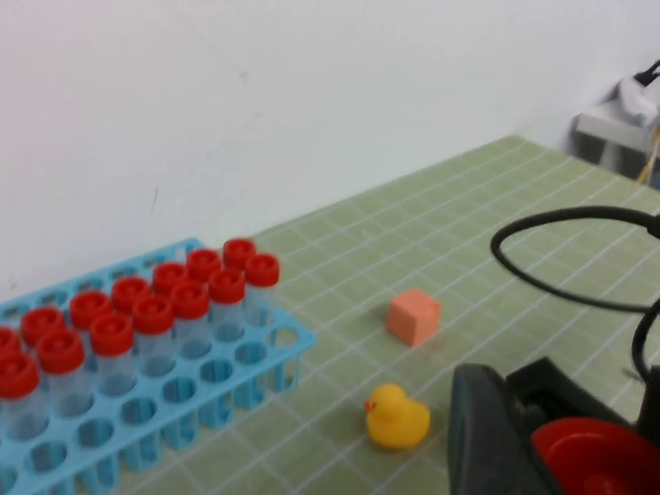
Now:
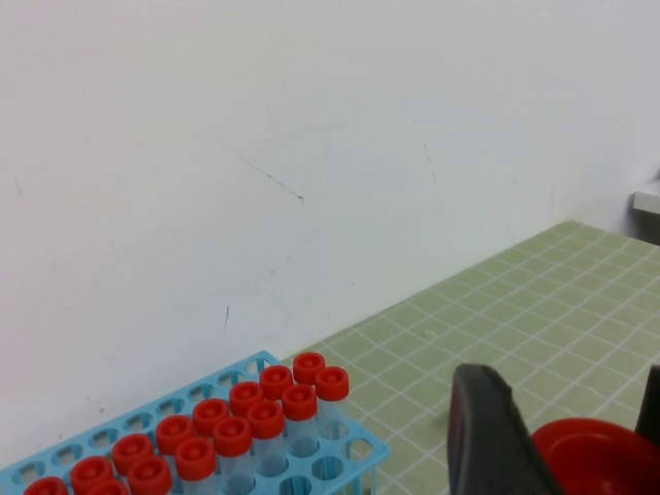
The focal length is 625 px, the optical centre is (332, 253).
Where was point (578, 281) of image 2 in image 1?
[515, 193]
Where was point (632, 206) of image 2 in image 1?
[575, 127]
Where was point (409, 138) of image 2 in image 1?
[362, 25]
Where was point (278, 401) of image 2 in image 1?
[205, 284]
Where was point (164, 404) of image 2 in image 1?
[83, 285]
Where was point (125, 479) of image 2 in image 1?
[33, 351]
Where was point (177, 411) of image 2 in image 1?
[96, 289]
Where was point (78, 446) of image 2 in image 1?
out of view
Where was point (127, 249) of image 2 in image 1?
[42, 111]
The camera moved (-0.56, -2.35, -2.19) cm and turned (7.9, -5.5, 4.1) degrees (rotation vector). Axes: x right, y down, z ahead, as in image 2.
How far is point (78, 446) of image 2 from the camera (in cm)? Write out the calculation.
In image 1: out of view, so can't triangulate
Depth by eye ≈ 55.9 cm
